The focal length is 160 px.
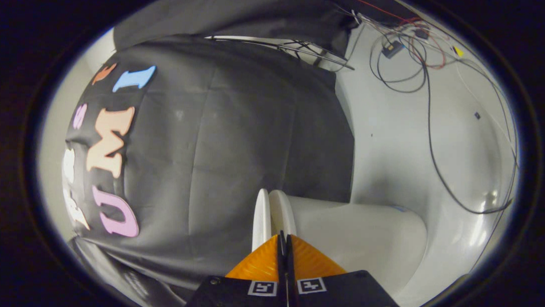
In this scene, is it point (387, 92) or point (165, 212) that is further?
point (165, 212)

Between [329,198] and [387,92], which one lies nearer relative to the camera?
[387,92]

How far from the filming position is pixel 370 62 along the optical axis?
38.6cm

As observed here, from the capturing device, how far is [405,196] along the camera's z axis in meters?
0.251

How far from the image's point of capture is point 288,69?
0.539 m

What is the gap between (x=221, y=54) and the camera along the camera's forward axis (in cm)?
50.3

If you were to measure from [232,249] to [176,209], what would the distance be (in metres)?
0.270

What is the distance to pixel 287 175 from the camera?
512 millimetres

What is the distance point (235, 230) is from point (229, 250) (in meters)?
0.122

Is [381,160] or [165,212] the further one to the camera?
[165,212]

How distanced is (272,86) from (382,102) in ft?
1.196

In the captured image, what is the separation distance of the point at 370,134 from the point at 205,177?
21.43 inches

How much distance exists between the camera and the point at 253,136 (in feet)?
1.654

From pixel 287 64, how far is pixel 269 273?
2.237 feet

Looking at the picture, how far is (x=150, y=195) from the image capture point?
475mm

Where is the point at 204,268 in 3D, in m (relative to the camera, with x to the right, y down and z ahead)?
(-0.319, 0.560, 0.470)

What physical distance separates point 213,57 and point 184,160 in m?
0.470

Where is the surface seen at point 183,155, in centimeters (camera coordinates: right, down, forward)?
(-30.5, 0.1, 48.8)

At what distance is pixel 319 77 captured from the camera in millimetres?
565

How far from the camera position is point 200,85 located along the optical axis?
19.42 inches

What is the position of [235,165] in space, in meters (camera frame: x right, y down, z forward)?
(-0.117, 0.041, 0.499)
